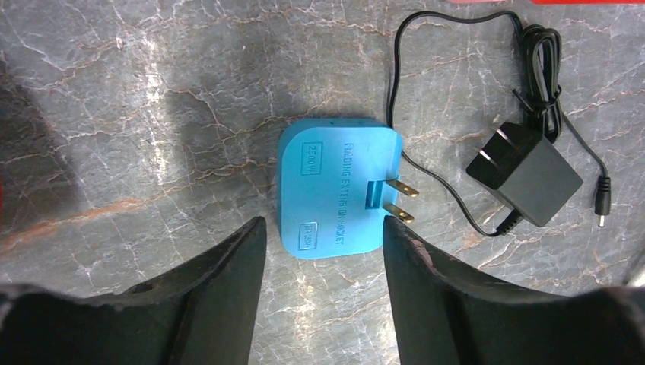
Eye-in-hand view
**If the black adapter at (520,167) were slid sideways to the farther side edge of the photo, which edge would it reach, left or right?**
left

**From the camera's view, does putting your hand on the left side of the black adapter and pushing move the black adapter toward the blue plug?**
no

